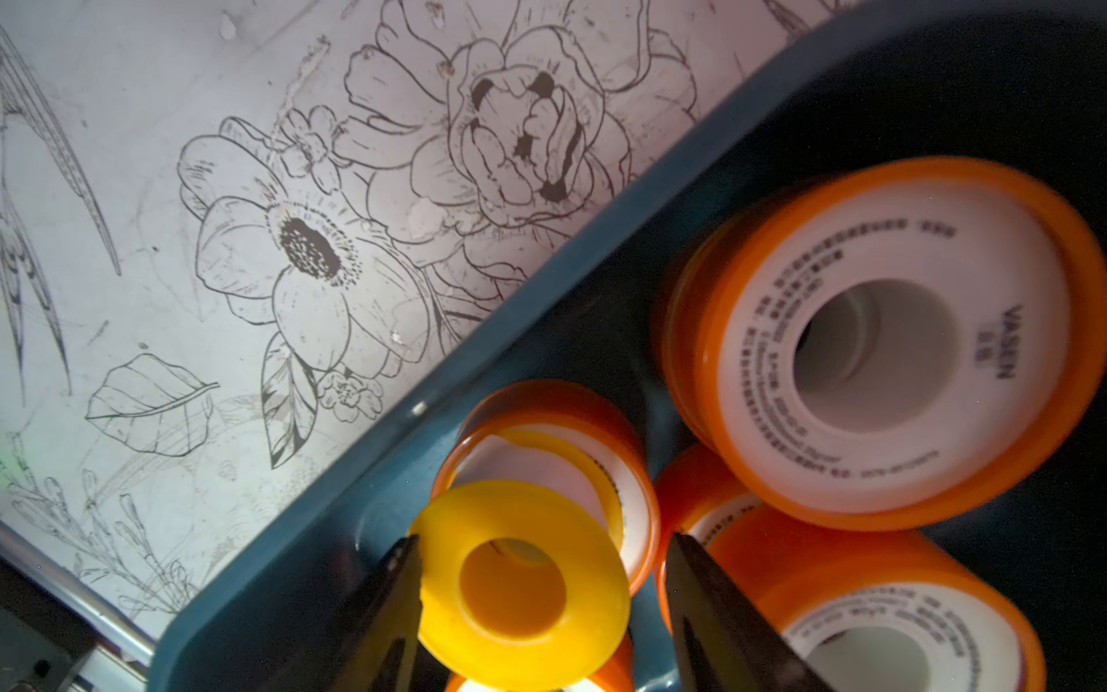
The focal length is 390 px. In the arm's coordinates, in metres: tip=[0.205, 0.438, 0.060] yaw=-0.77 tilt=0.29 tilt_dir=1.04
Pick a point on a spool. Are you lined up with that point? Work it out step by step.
Spool: at (882, 349)
Going straight down, the gripper lands at: (546, 561)
Gap right in the image ≈ 0.078 m
Gap up in the image ≈ 0.049 m
Image right, in the arm's axes = (cos(yaw), sin(yaw)) = (cos(-0.77), sin(-0.77)) = (0.718, -0.696)
Image up, in the arm's axes = (-sin(yaw), cos(yaw)) = (0.696, 0.718)
Move = gap right × image right + gap up × image up = 0.078 × (0.718, -0.696) + 0.049 × (0.696, 0.718) = (0.090, -0.019) m
Target = tip + move = (0.205, 0.438) + (0.090, -0.019) = (0.295, 0.419) m
Distance to move = √(0.090² + (-0.019)²) = 0.092 m
Lined up (within 0.02 m)? 0.092 ≥ 0.02, so no
